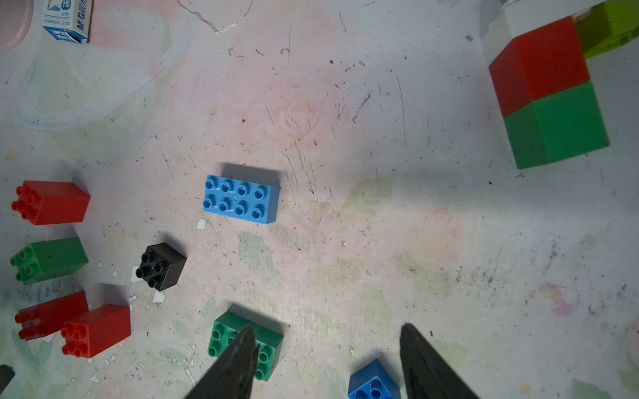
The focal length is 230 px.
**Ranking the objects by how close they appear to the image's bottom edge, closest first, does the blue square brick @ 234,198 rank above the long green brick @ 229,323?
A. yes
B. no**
B. no

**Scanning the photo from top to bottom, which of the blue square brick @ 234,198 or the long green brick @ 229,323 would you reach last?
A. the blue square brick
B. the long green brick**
B. the long green brick

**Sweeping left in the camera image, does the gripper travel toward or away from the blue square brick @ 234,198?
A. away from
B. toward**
B. toward

